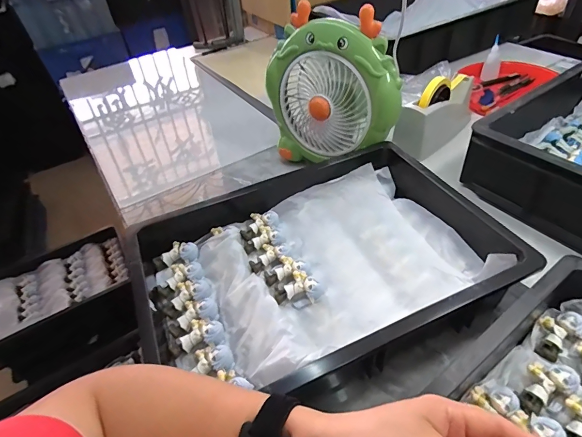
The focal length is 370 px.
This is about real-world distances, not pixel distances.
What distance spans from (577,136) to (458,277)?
46.2cm

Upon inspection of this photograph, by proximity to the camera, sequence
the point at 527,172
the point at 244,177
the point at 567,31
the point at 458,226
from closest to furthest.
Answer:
1. the point at 527,172
2. the point at 458,226
3. the point at 244,177
4. the point at 567,31

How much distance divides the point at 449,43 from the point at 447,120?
398mm

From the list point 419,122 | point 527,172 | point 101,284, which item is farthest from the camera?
point 101,284

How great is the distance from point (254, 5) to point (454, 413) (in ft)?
5.414

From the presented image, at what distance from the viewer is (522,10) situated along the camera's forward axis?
3.604 feet

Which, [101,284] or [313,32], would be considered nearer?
[313,32]

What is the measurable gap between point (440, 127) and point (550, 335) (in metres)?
0.453

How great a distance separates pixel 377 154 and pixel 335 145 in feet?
0.529

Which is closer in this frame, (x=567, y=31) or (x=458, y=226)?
(x=458, y=226)

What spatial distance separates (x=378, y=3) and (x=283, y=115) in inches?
39.84

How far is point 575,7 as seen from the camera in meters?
2.037

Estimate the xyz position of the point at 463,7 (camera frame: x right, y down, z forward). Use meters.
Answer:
(0.583, -0.715, 1.240)

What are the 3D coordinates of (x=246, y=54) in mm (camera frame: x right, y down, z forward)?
(-196, -728, 1622)

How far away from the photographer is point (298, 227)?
0.571 meters

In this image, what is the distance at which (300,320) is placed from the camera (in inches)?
18.05

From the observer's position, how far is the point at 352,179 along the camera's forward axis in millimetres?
608

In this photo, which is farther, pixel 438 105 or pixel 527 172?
pixel 438 105

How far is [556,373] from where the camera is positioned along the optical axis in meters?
0.364

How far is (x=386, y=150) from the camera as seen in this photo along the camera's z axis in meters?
0.620

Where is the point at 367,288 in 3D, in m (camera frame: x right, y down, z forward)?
(0.101, 0.091, 0.481)

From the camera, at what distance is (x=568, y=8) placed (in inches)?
81.52

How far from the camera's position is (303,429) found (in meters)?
0.232
